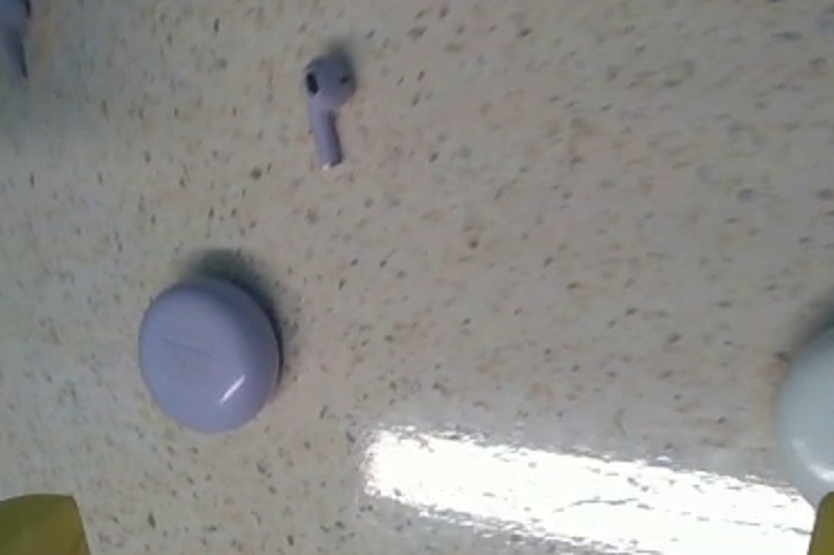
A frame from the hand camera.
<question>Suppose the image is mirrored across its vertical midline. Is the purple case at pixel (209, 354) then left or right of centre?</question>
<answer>Right.</answer>
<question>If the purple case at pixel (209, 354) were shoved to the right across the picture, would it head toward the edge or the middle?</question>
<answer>The middle.</answer>
